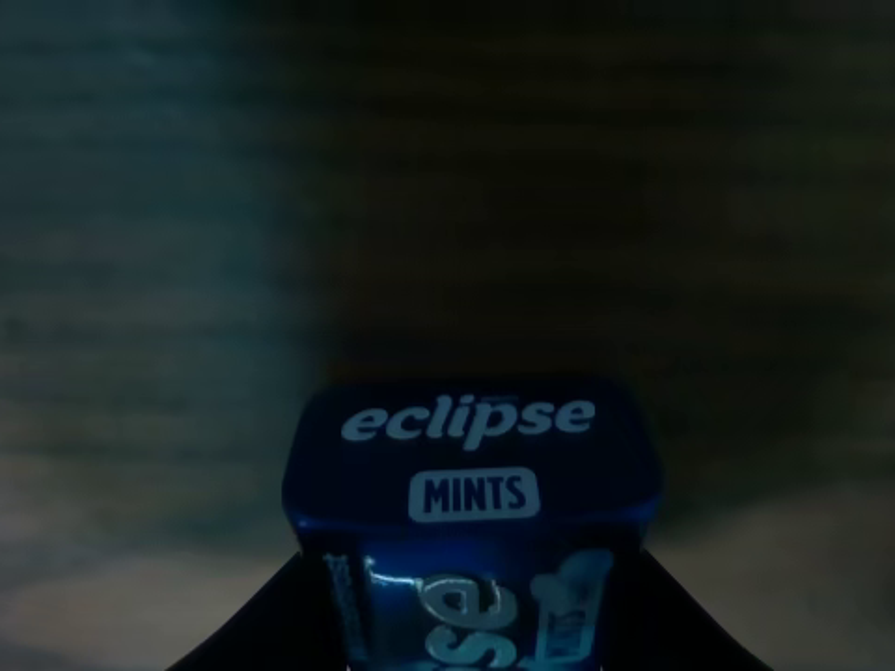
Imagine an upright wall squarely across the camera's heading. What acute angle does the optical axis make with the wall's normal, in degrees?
55
